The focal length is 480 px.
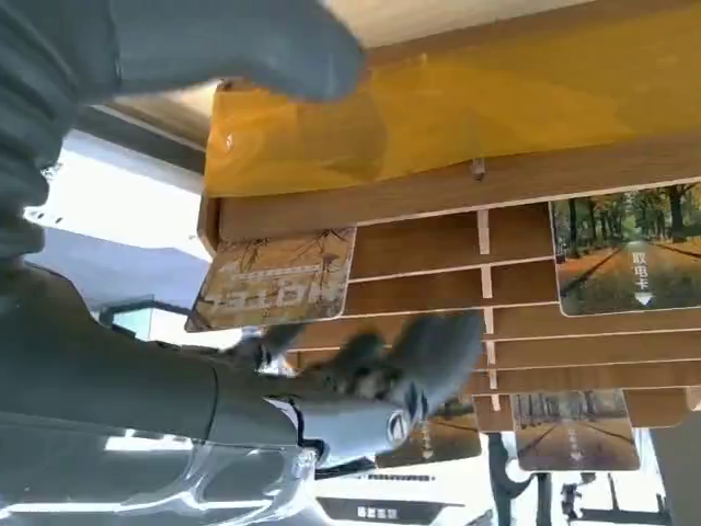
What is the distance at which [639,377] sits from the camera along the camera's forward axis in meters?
0.239

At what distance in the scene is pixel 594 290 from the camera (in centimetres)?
17.0

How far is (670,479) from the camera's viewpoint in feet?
1.004

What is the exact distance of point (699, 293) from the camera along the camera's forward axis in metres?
0.158

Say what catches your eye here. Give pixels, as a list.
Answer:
- tree-print hotel card (277,275)

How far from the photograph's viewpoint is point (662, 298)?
0.532 ft

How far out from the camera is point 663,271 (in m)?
0.163

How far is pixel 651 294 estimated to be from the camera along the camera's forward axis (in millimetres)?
164
